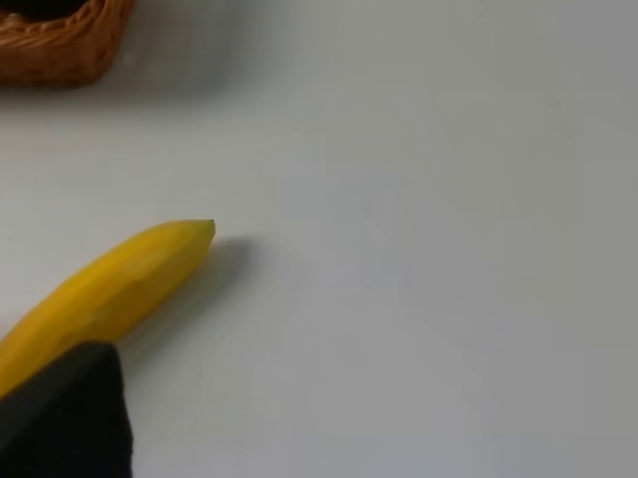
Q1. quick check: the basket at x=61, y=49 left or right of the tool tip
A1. left

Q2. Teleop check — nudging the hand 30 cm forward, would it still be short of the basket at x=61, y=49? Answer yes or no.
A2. yes

